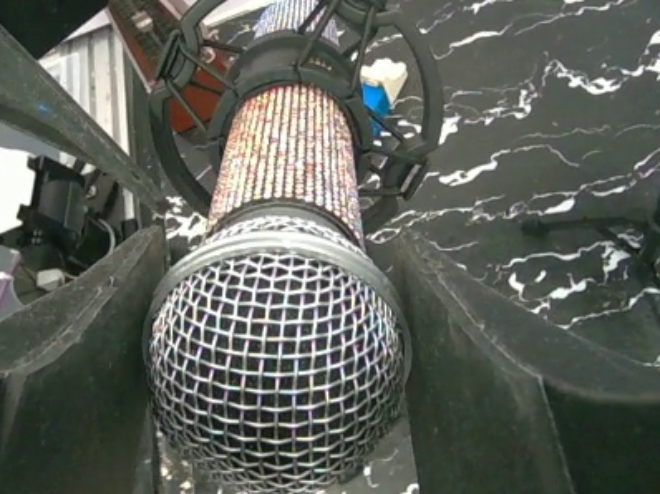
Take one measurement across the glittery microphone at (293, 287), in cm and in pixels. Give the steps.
Actual size ≈ 4.3 cm
Edge pixels: (148, 327), (374, 265)
Apparent size = sqrt((374 - 148)^2 + (327 - 265)^2) = 234 px
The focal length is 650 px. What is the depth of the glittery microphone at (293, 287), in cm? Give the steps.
Depth = focal length * actual size / apparent size = 650 * 4.3 / 234 = 11.9 cm
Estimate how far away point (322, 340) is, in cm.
10.9
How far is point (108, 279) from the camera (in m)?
0.11
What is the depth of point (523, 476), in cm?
6.8
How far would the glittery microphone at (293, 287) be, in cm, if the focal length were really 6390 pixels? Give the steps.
Depth = focal length * actual size / apparent size = 6390 * 4.3 / 234 = 117.4 cm
